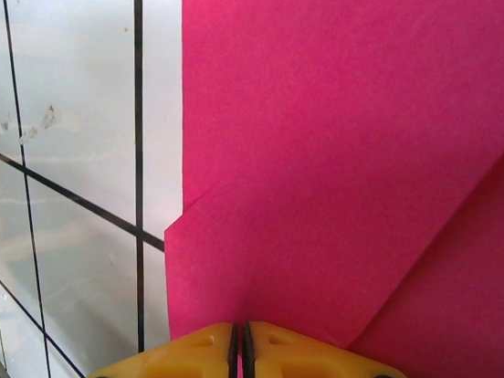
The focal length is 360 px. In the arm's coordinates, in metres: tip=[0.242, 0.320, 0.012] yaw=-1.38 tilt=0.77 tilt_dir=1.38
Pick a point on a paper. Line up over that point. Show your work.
Paper: pixel (353, 110)
Going straight down, the gripper lands at: (248, 335)
Offset right in the image: about 0.028 m
Offset up in the image: about 0.056 m
Image right, in the arm's axes = (cos(yaw), sin(yaw)) = (cos(-1.38), sin(-1.38)) = (0.190, -0.982)
Image up, in the arm's axes = (-sin(yaw), cos(yaw)) = (0.982, 0.190)
Move = offset right * image right + offset up * image up = 0.028 * (0.190, -0.982) + 0.056 * (0.982, 0.190) = (0.060, -0.017) m
New position = tip + move = (0.242, 0.320) + (0.060, -0.017) = (0.302, 0.303) m
Distance to move = sqrt(0.060^2 + (-0.017)^2) = 0.062 m
Lined up already (within 0.02 m)? 0.062 >= 0.02, so no
